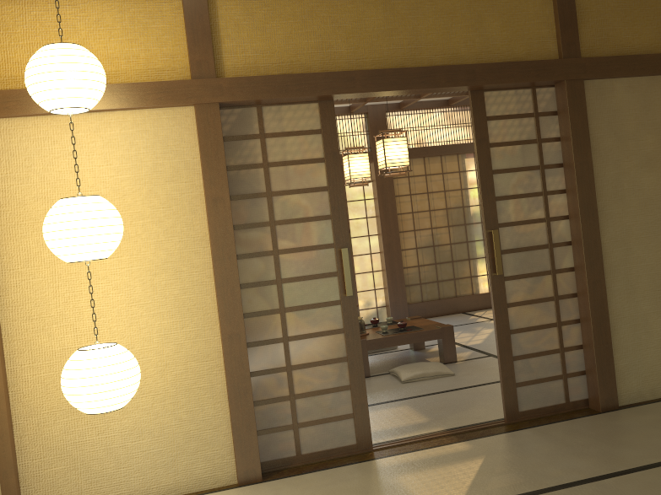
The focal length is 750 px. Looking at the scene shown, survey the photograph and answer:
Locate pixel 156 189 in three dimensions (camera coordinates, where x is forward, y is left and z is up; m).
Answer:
(4.34, 1.00, 0.34)

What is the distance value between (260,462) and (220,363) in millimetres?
625

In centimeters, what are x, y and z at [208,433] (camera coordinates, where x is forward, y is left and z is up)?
(442, 71, -108)

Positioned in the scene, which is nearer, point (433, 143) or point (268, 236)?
point (268, 236)

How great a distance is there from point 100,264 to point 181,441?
1119 mm

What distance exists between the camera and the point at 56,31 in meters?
4.21

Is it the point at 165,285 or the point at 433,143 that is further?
the point at 433,143

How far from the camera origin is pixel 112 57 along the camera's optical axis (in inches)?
169

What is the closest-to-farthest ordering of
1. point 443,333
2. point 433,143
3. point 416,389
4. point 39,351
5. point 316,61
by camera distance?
1. point 39,351
2. point 316,61
3. point 416,389
4. point 443,333
5. point 433,143

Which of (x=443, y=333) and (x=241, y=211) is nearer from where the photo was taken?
(x=241, y=211)

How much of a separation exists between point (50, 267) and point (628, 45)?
3.99m

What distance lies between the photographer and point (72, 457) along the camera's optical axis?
4.25 m

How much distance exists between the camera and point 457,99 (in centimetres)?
1005

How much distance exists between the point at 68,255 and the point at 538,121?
3163 millimetres

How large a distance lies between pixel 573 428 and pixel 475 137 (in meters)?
1.96

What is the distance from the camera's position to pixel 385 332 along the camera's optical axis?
7.19 m

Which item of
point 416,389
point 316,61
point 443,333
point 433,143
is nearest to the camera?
point 316,61

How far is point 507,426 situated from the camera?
4911mm

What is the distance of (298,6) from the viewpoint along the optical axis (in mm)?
4523

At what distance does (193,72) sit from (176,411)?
1958 millimetres

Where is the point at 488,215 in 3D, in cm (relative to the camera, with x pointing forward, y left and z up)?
(495, -105, 21)

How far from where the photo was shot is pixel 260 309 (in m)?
4.61

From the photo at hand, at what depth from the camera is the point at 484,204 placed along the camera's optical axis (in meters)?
4.94
